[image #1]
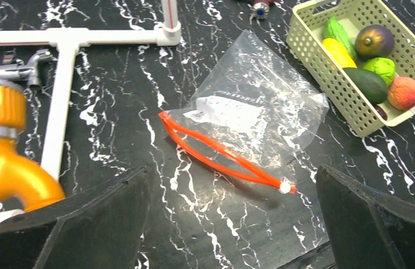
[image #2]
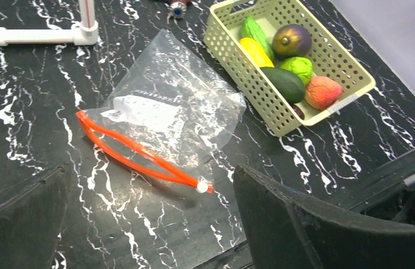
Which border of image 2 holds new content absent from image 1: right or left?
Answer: Right
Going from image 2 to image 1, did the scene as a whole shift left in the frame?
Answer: No
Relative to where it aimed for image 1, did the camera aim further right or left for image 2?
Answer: Right
